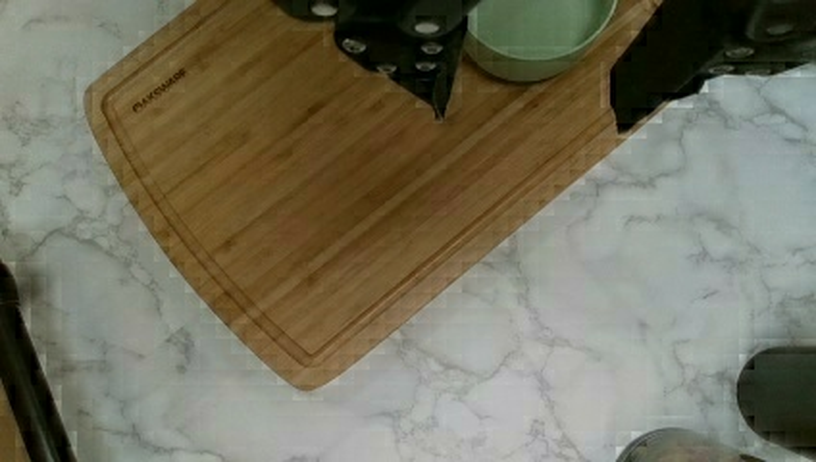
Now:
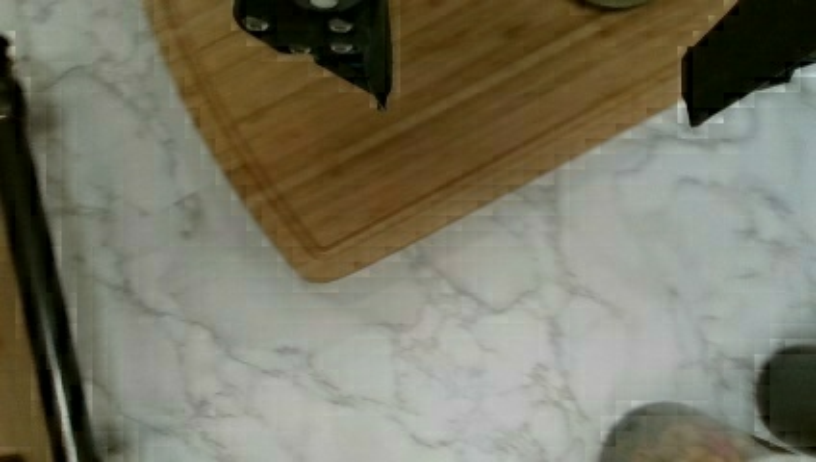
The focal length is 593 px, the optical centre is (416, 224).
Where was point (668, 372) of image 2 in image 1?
[657, 401]
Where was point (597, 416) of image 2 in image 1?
[598, 458]
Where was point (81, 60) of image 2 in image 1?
[55, 224]
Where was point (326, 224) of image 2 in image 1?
[311, 331]
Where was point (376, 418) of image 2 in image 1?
out of view
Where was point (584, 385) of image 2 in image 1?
[582, 431]
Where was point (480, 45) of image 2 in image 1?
[419, 138]
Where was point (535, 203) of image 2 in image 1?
[501, 268]
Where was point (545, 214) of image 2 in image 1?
[512, 277]
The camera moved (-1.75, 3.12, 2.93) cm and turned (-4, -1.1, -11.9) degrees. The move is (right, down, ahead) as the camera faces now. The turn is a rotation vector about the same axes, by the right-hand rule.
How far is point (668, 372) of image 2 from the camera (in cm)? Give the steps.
Match in image 1: (657, 401)
Lens distortion: small
Without the rotation = (657, 401) rotated by (4, 1.1, 11.9) degrees = (628, 404)
Parallax in x = 628 - 668 = -40 px
Pixels from centre = 628 - 416 = 212 px
Depth = (focal length × move right - pixels from centre × move ahead) / parallax = (593 × (-1.75) - 212 × 2.93) / (-40) = (-1037.75 - 621.16) / (-40) = -1658.91 / (-40) = 41.5 cm
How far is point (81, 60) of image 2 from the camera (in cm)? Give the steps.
Match in image 1: (55, 224)
Lens distortion: small
Without the rotation = (55, 224) rotated by (4, 1.1, 11.9) degrees = (80, 110)
Parallax in y = 110 - 60 = 50 px
Pixels from centre = 110 - 224 = -114 px
Depth = (focal length × move down - pixels from centre × move ahead) / parallax = (593 × 3.12 - (-114) × 2.93) / 50 = (1850.16 - (-334.02)) / 50 = 2184.18 / 50 = 43.7 cm
